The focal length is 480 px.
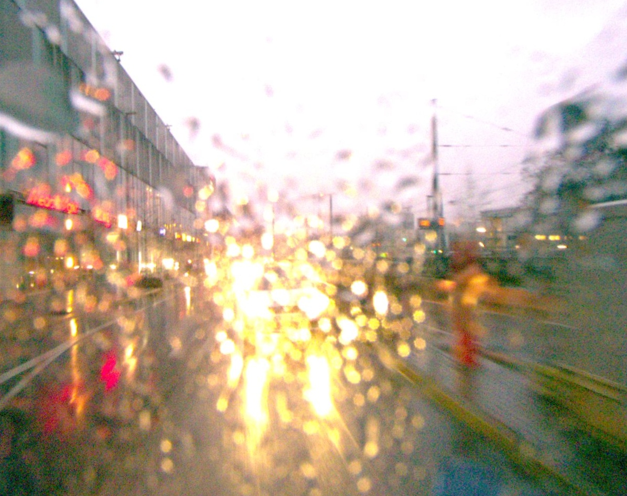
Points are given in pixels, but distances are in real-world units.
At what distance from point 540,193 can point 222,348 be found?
68093 mm

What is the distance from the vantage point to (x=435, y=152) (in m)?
27.5

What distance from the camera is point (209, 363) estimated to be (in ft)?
26.1

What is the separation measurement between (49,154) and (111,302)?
9.37 m

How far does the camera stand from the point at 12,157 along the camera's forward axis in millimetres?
19814

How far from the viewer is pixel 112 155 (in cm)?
3437

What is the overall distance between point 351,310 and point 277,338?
2.57 m

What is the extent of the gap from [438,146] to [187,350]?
21704 mm

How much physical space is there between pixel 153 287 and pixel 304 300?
2185cm

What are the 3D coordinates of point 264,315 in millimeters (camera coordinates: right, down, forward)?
(-1133, 1477, 10298)

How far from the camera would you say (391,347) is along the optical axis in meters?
8.51

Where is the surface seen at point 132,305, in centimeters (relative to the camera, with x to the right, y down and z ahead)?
(-1038, 330, 2594)

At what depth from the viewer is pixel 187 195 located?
2732 inches

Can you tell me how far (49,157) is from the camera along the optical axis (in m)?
23.6

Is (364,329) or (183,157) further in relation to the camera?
(183,157)

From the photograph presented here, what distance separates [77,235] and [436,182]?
20.8 m

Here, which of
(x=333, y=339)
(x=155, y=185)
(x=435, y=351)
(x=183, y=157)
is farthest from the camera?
(x=183, y=157)

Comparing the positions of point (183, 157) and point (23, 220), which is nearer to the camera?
point (23, 220)

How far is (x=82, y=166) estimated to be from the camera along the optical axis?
28.3m

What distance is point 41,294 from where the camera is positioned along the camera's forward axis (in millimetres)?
22075

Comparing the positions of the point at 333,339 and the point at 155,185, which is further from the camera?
the point at 155,185

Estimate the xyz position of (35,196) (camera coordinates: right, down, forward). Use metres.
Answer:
(-13.47, -2.49, 21.47)

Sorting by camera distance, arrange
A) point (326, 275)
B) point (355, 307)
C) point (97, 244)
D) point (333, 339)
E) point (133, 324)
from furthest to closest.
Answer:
point (97, 244) > point (133, 324) > point (326, 275) > point (355, 307) > point (333, 339)
